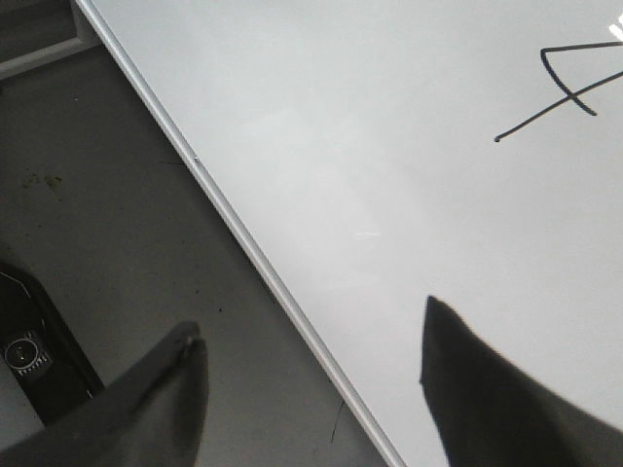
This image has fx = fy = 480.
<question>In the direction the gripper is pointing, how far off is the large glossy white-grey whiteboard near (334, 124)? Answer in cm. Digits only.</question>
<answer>30</answer>
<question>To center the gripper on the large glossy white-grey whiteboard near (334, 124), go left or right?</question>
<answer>right</answer>
